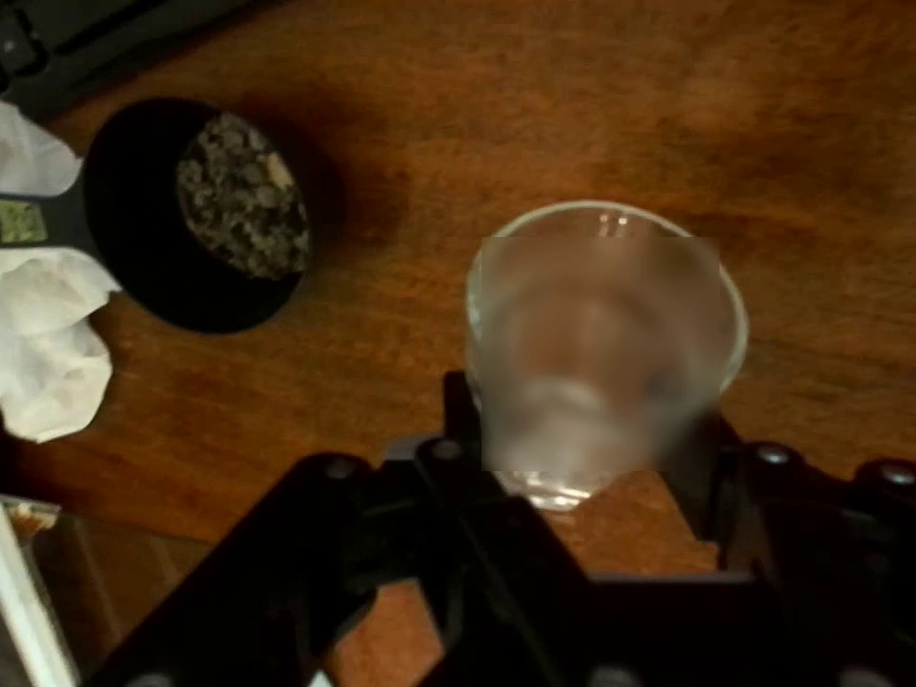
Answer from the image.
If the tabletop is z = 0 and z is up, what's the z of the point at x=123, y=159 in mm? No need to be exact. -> 19 millimeters
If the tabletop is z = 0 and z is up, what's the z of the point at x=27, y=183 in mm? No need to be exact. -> 26 millimeters
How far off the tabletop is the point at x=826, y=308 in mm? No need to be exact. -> 0 millimeters
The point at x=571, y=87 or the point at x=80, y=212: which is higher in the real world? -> the point at x=80, y=212
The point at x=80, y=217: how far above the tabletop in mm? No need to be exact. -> 37 millimeters
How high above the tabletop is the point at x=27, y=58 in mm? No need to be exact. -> 16 millimeters
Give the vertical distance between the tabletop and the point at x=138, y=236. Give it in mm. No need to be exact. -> 21 millimeters
